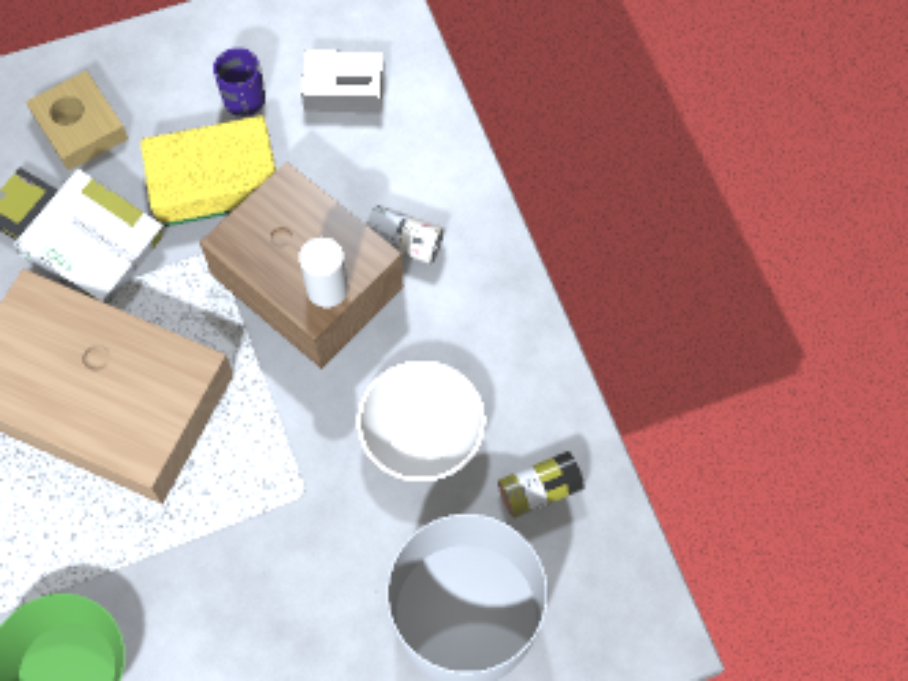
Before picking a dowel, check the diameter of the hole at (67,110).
Roughly 3.0 centimetres

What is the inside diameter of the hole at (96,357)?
Roughly 2.2 centimetres

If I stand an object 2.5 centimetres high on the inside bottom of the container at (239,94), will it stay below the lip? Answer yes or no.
Yes

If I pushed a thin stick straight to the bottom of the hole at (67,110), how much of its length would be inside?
Roughly 1.8 centimetres

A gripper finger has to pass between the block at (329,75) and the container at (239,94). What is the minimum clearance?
Roughly 3.5 centimetres

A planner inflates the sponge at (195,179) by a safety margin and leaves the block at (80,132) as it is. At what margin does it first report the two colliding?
Roughly 3.0 centimetres

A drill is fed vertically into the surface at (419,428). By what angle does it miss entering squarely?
Roughly 0 deg

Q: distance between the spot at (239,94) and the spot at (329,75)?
Roughly 8.2 centimetres

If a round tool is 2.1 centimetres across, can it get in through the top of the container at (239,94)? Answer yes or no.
Yes

